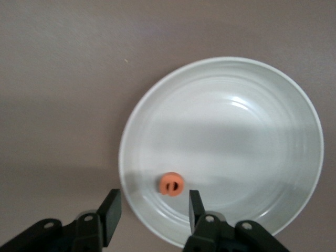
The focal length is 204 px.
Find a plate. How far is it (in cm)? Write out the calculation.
Location: (236, 136)
Edges: (118, 163), (322, 135)
Size in pixels = √((322 - 118)² + (163 - 135)²) = 206 px
Real size ≈ 19.5 cm
Depth = focal length · real size / size in pixels = 204 · 19.5 / 206 = 19.3 cm
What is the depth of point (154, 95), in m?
0.184
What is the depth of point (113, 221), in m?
0.138
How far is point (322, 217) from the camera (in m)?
0.235
